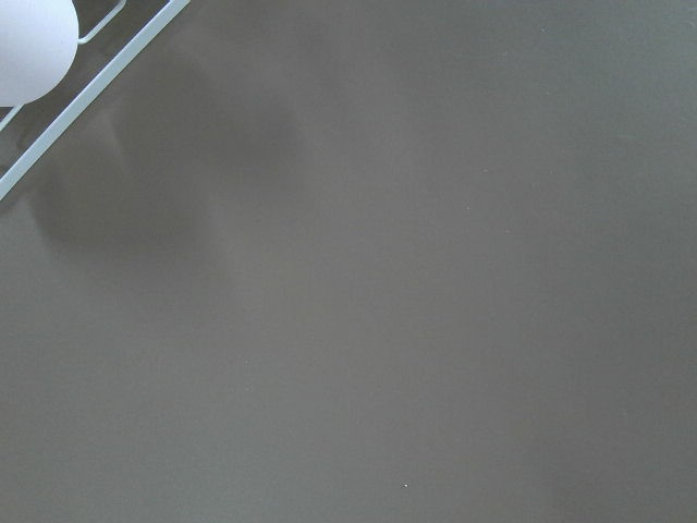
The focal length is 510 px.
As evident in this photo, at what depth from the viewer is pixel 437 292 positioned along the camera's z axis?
1.141 feet

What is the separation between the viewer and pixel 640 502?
35.2 cm

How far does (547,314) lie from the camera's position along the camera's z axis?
0.35m

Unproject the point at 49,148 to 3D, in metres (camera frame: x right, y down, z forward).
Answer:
(-0.203, -0.078, 0.342)

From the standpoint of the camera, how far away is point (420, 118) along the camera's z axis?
0.35 metres

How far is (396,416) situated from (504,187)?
0.570 ft

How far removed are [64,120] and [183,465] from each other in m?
0.25

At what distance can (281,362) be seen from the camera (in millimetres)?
346

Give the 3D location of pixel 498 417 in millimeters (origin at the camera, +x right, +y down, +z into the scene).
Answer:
(103, 106, 349)

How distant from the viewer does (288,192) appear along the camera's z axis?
346 mm

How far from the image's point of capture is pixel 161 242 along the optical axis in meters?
0.34

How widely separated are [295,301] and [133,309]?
11.0 centimetres

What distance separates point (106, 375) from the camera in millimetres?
344

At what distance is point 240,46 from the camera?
34.4 centimetres

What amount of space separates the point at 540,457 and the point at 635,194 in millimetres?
193

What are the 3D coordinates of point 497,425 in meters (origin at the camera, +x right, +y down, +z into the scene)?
(0.102, 0.111, 0.349)

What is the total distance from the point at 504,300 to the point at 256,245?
0.17 metres

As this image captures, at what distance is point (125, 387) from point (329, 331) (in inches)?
5.64
